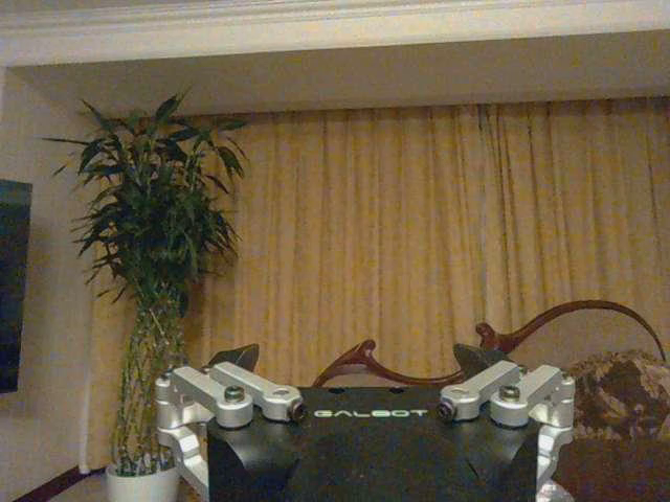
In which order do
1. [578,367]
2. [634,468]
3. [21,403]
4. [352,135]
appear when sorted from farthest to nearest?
[352,135], [21,403], [578,367], [634,468]

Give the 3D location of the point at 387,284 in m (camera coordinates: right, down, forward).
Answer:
(0.318, 0.183, 2.556)

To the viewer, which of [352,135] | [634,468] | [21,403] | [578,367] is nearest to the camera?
[634,468]

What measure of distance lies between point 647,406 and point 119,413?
2.21 metres

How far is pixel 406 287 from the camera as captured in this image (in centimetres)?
254.7

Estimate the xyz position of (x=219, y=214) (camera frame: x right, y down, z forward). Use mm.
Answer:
(-612, -213, 2155)

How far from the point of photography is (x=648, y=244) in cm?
246.8

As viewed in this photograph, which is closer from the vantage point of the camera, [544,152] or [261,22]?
[261,22]

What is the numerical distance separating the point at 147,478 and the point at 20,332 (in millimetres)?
862

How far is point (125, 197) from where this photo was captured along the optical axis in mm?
1897

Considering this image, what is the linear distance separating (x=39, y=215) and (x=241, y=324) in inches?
50.33

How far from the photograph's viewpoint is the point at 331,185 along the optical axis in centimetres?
265.3

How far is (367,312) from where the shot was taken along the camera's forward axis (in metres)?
2.55

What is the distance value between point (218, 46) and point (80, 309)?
70.54 inches

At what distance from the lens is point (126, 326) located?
2587mm

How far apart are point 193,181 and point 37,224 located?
3.101 ft

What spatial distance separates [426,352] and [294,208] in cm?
122.2

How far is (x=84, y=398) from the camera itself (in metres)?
2.57

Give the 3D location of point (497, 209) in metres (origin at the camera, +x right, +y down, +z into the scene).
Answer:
(1.002, -0.285, 2.552)

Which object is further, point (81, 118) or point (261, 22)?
point (81, 118)

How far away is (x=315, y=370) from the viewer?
8.331 feet

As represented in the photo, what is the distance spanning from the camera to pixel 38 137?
225.4cm

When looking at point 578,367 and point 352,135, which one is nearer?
point 578,367
